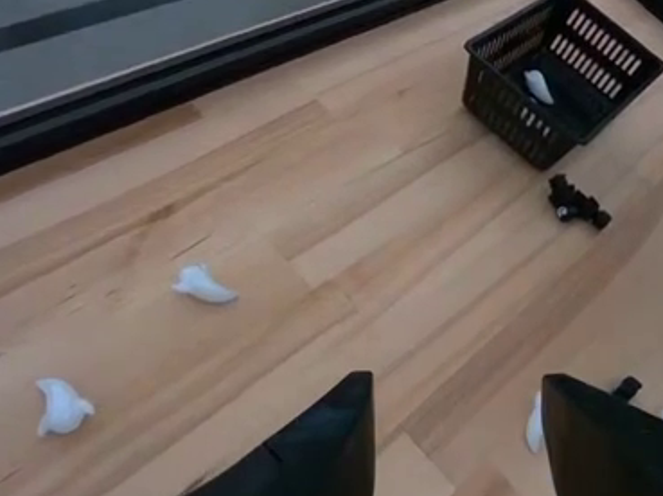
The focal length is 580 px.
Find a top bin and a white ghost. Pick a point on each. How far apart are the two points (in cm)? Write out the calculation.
Top bin: pixel (559, 38), depth ≈ 50.9 cm
White ghost: pixel (67, 408), depth ≈ 26.8 cm
Offset across the image ≈ 40.3 cm
Depth offset = 50.9 − 26.8 = 24.1 cm
Straight-line distance = √(offset across the image² + depth offset²) = √(40.3² + 24.1²) = 47.0 cm
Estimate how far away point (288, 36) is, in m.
0.416
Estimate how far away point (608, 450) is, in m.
0.079
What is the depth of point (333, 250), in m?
0.361
